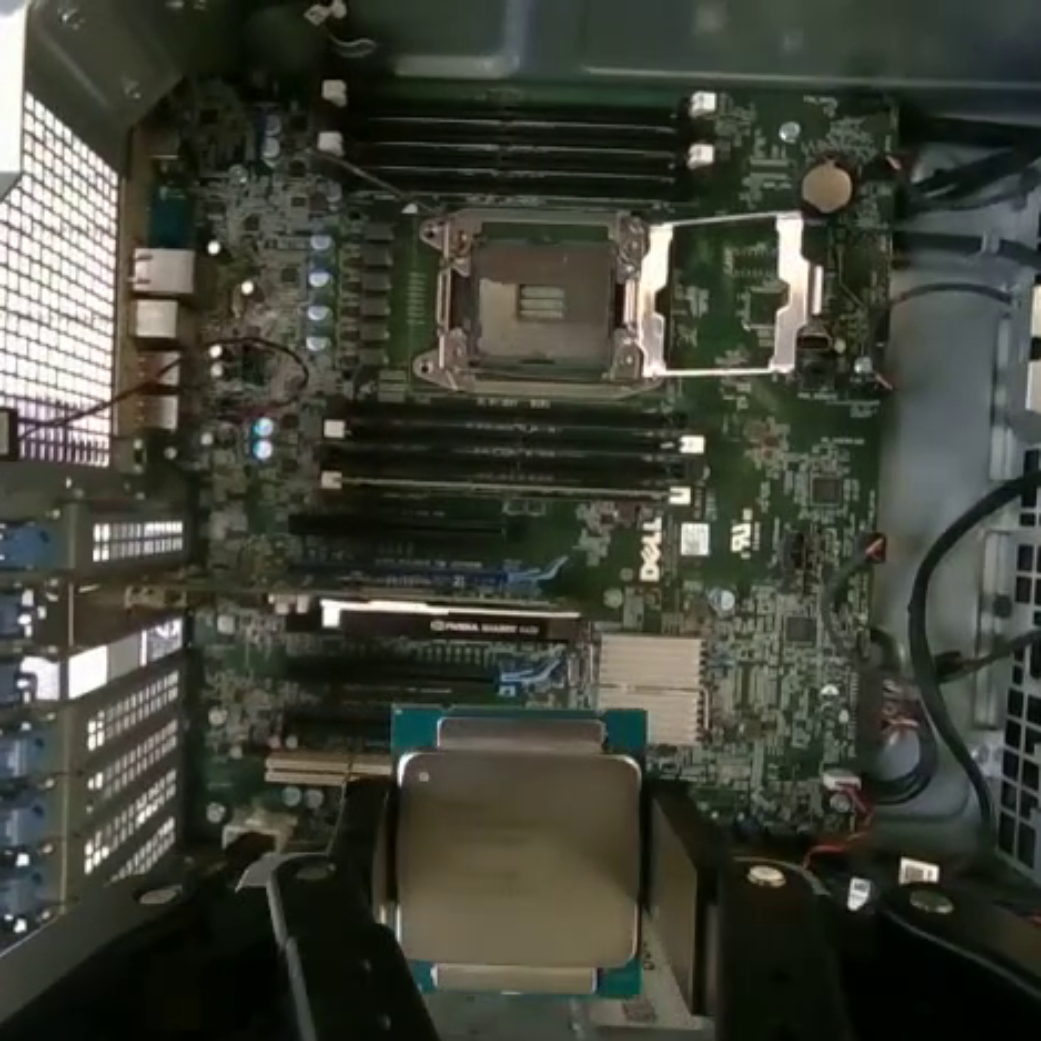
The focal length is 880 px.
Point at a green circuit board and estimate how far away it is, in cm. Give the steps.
Pixel: (362, 478)
Endpoints: (199, 460), (876, 469)
Span in pixels = sqrt((876 - 199)**2 + (469 - 460)**2) = 677 px
True span ~ 28.3 cm
Distance = focal length * true span / span in pixels = 880 * 28.3 / 677 = 36.8 cm
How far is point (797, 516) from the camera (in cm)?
36.5
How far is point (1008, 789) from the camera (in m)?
0.366
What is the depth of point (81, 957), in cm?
8.9
